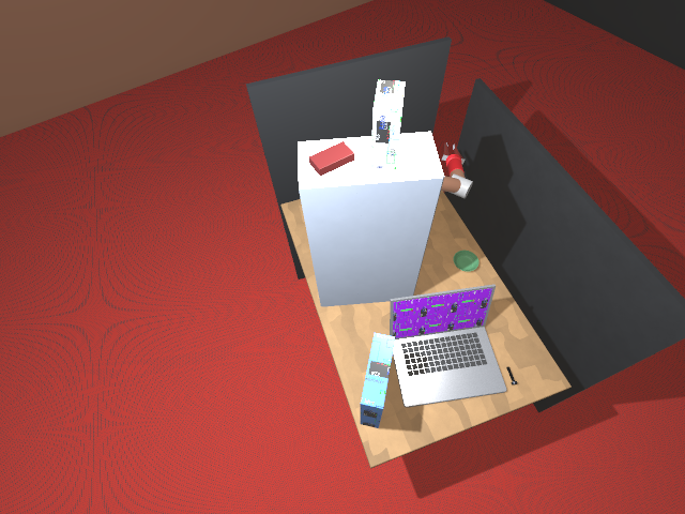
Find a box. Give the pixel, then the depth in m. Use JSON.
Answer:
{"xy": [386, 123], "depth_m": 0.810}

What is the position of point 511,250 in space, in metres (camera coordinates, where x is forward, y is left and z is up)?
(1.635, -0.708, 0.029)

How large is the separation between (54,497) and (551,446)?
2.208 m

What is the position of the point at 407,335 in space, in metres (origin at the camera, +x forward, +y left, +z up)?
(1.323, -0.220, -0.267)

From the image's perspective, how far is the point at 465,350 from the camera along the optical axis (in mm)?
1302

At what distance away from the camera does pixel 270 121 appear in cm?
133.9

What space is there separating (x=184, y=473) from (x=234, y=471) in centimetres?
22.5

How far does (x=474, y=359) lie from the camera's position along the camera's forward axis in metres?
1.285

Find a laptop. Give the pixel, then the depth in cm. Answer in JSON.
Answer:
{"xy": [444, 346], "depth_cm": 131.1}

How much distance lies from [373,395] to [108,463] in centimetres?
151.0

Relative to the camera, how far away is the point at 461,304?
125.0cm

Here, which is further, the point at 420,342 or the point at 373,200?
the point at 420,342

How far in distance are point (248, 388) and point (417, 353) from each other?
100.4cm

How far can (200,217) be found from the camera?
8.268 ft

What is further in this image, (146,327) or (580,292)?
(146,327)

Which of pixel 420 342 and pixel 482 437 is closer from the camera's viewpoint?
pixel 420 342

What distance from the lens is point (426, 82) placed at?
56.26 inches

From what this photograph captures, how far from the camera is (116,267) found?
233.8cm

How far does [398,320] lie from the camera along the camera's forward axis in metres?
1.264
